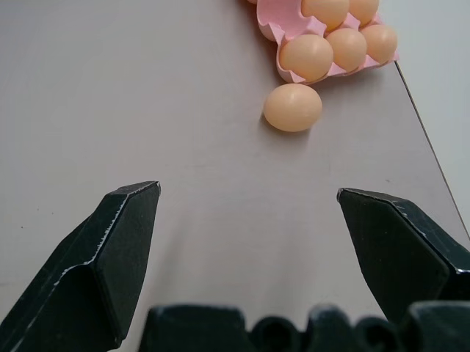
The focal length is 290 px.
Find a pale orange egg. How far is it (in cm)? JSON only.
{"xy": [307, 55], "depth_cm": 22.4}
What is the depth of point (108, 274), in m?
0.061
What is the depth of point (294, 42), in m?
0.226
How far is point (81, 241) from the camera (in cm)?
6.1
